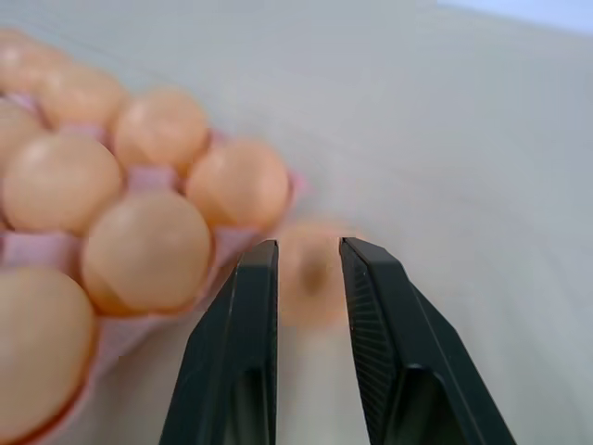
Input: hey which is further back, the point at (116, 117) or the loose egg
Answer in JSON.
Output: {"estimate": "point at (116, 117)"}
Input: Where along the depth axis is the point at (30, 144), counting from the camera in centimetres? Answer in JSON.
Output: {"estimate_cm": 12.5}
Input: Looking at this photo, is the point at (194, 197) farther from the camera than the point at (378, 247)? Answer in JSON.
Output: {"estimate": true}
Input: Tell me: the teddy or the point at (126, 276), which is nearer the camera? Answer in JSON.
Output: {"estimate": null}
